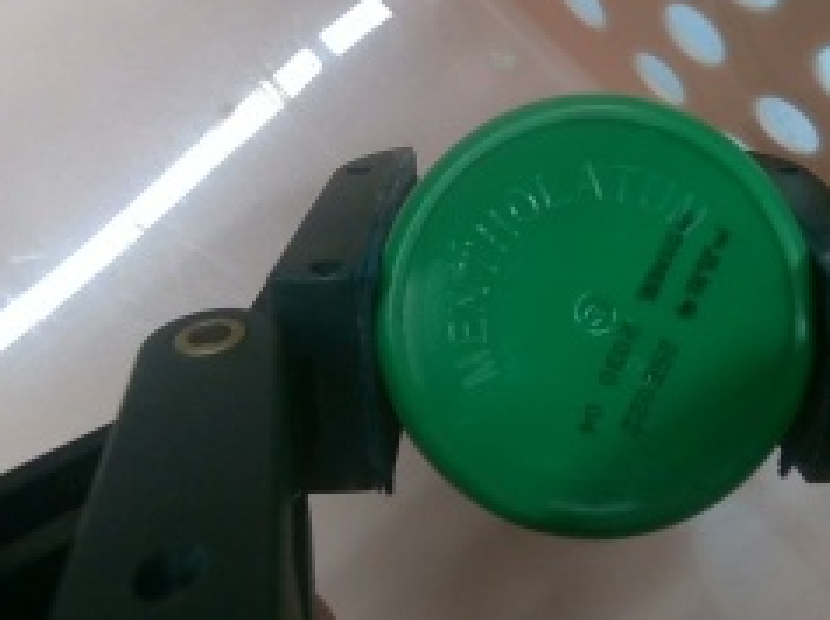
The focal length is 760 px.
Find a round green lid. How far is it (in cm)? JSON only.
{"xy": [597, 299], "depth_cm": 7.5}
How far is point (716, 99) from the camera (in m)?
0.10
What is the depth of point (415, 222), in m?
0.08
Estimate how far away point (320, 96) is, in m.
0.12
